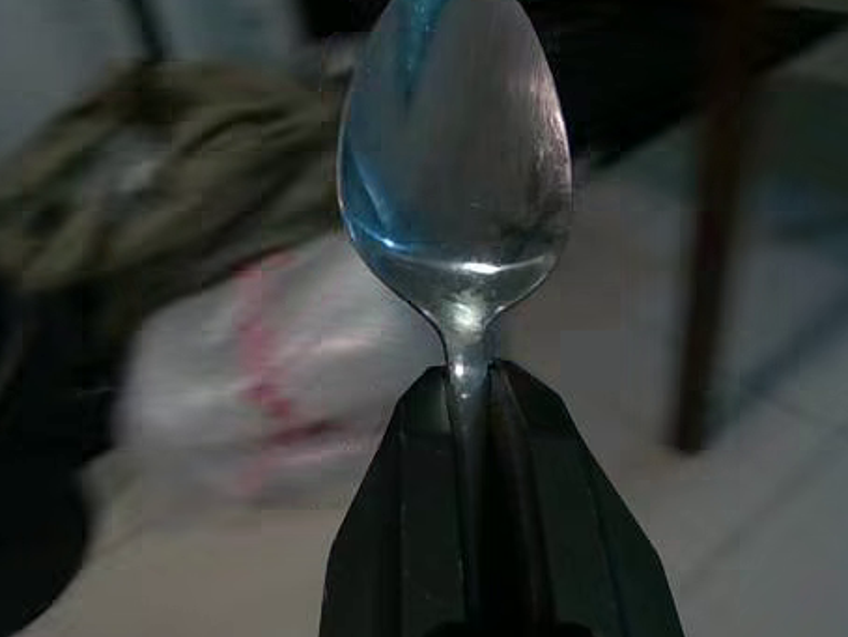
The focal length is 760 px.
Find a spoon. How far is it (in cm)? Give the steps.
Pixel: (454, 154)
Endpoints: (373, 270), (566, 228)
Size in pixels = sqrt((566 - 373)^2 + (270 - 228)^2) = 198 px
True size: about 3.4 cm
Distance = focal length * true size / size in pixels = 760 * 3.4 / 198 = 13.1 cm
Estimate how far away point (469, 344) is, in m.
0.12
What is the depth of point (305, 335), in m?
0.99
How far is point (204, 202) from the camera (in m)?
1.04
